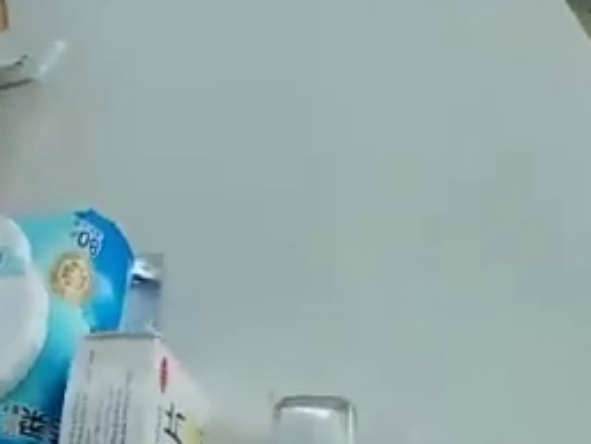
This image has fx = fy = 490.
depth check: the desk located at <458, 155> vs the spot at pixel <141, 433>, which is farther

the desk located at <458, 155>

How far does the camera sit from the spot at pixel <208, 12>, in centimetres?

approximately 38.3 cm

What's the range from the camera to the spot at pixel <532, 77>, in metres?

approximately 0.308 m

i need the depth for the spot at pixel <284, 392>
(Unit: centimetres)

approximately 18.3 cm

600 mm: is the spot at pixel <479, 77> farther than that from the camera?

nope

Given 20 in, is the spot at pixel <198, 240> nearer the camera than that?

yep

